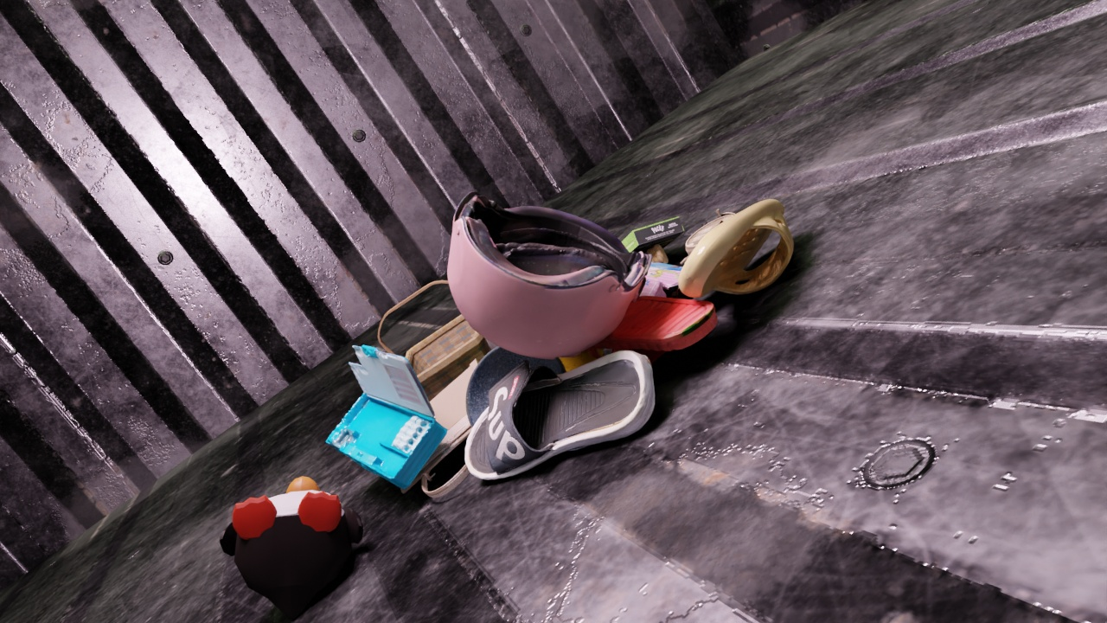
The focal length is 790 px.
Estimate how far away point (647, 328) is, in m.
0.903
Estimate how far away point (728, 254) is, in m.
0.884
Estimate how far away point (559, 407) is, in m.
0.823
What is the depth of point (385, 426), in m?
1.018
